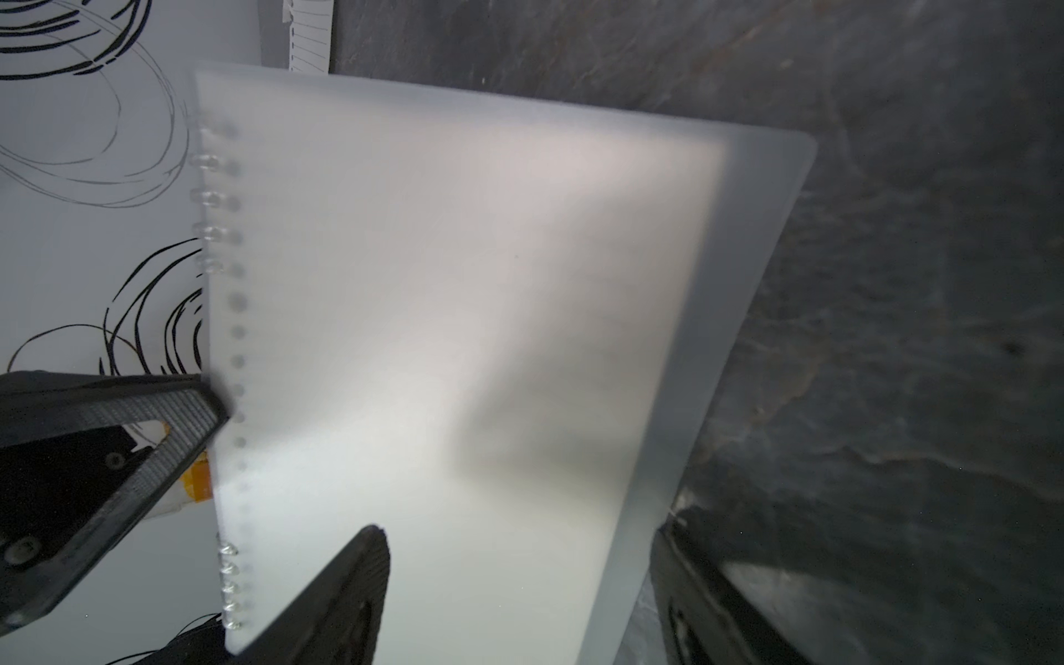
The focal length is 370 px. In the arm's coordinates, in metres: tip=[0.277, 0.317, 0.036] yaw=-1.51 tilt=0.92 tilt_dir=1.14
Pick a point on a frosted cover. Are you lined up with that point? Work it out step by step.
Frosted cover: pixel (460, 322)
Where the gripper would land, going straight down: (566, 519)
Offset right in the picture ≈ -0.017 m
Offset up in the picture ≈ 0.052 m
Picture right, in the arm's axes = (cos(yaw), sin(yaw)) = (cos(-1.51), sin(-1.51)) = (0.061, -0.998)
Picture up, in the arm's axes = (-sin(yaw), cos(yaw)) = (0.998, 0.061)
Move = offset right · picture right + offset up · picture up = -0.017 · (0.061, -0.998) + 0.052 · (0.998, 0.061) = (0.051, 0.020) m
New position = tip + move = (0.277, 0.317) + (0.051, 0.020) = (0.328, 0.337) m
Distance to move = √(0.051² + 0.020²) = 0.055 m
Lined up (within 0.02 m)? 0.055 ≥ 0.02, so no
